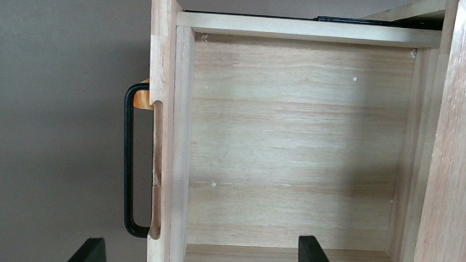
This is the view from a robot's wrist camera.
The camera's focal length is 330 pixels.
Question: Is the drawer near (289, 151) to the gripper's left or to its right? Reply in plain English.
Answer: To bring the tool in line with the drawer near (289, 151), nudge it right.

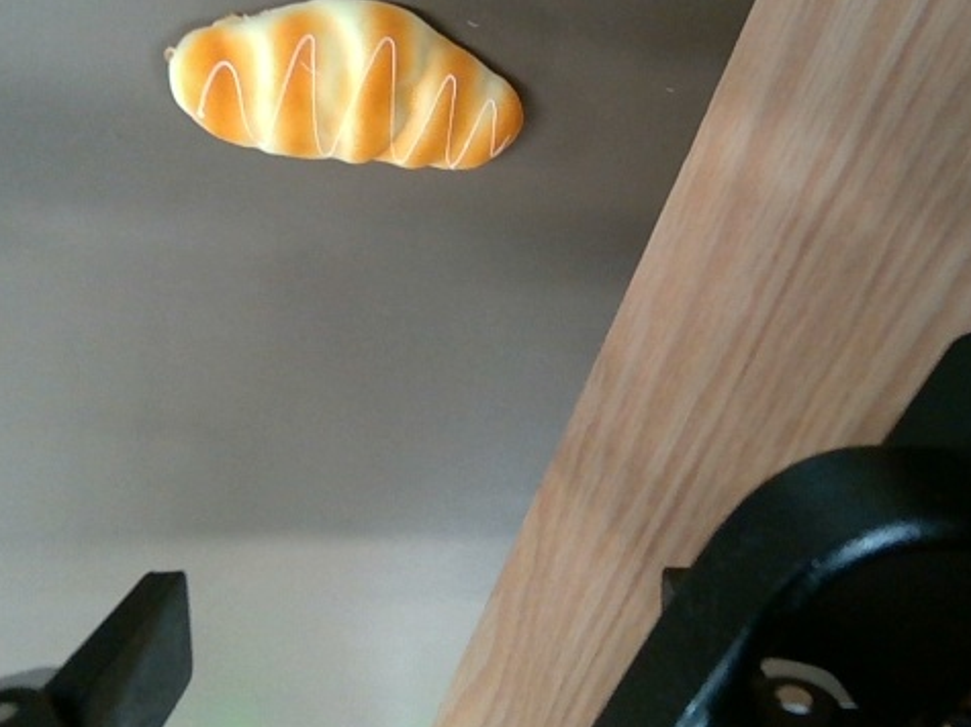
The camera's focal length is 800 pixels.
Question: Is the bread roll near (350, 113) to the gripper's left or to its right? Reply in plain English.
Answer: To bring the tool in line with the bread roll near (350, 113), nudge it left.

